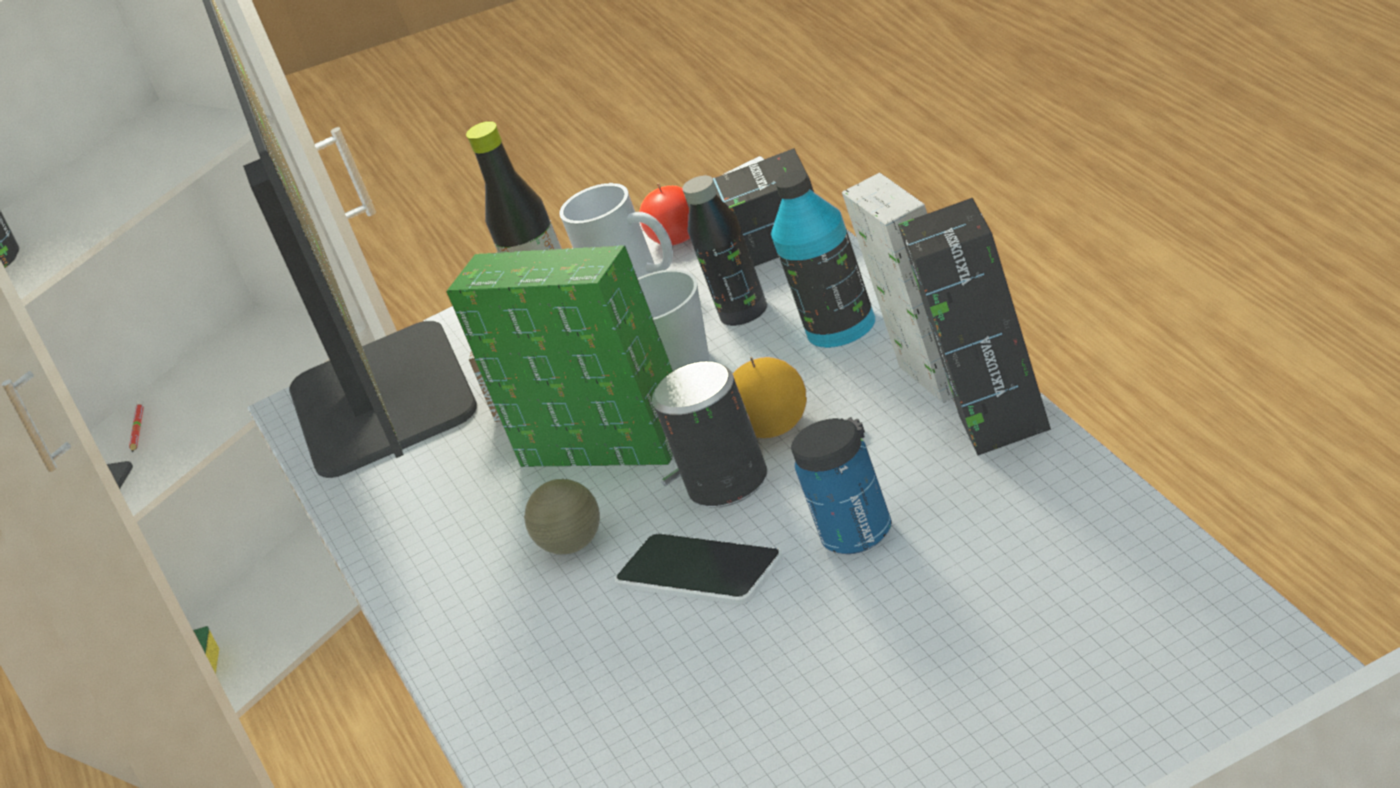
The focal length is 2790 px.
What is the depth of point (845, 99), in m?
4.450
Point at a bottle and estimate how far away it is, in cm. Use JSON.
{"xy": [820, 265], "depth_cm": 256.6}
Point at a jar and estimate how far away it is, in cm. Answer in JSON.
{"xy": [840, 486], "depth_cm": 228.9}
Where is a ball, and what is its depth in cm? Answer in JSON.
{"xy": [562, 516], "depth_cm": 242.3}
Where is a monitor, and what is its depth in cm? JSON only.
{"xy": [396, 360], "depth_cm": 283.7}
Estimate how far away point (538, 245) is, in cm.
273.3
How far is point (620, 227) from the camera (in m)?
2.763
